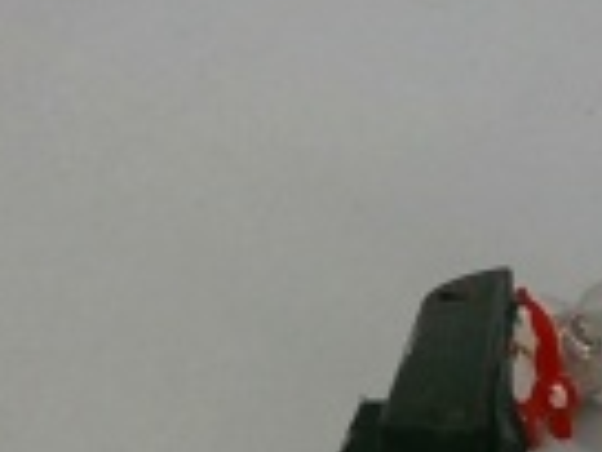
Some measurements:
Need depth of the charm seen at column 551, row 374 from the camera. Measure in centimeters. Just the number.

13.2

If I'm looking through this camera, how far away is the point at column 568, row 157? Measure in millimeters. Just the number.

179

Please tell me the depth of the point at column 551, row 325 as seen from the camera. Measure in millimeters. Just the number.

131

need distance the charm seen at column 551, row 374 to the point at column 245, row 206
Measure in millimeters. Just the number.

78

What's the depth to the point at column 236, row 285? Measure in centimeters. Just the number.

18.0

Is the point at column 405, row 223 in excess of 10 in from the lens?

nope

